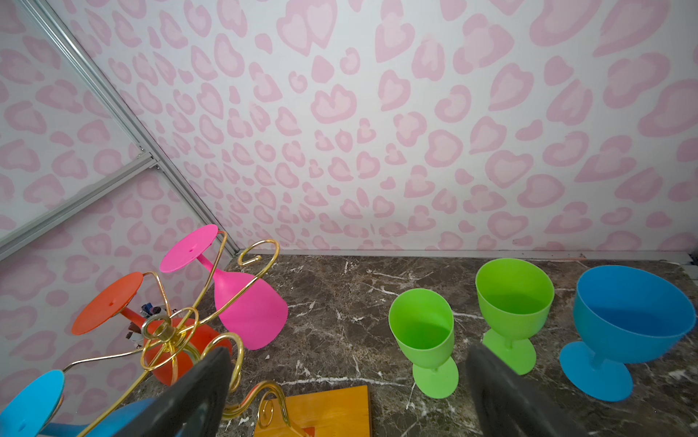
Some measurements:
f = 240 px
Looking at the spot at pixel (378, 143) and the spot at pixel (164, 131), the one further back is the spot at pixel (164, 131).
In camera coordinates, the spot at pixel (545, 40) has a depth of 0.335 m.
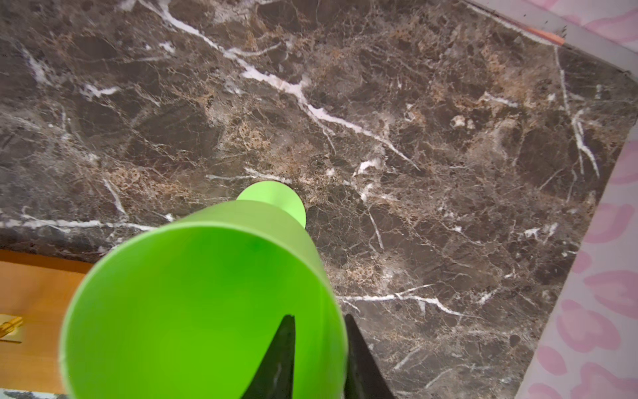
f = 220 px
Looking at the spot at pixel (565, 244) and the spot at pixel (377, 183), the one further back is the spot at pixel (565, 244).
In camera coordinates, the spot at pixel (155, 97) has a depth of 0.202 m.
